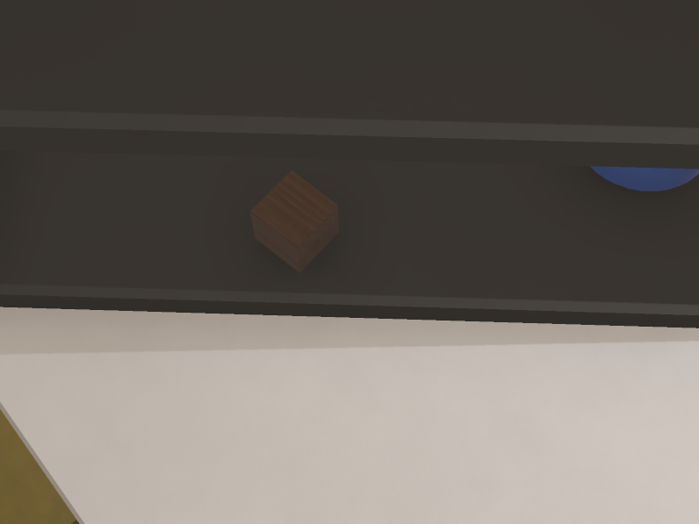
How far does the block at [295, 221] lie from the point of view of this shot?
roughly 0.469 metres
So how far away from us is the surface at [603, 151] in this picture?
roughly 0.352 metres
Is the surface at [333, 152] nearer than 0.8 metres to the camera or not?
yes
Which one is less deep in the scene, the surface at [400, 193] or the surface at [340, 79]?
the surface at [340, 79]
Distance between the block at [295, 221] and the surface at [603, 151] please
roughly 0.163 metres
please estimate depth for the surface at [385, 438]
roughly 0.471 metres
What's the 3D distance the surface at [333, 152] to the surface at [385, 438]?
roughly 0.165 metres
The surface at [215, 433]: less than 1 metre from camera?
yes
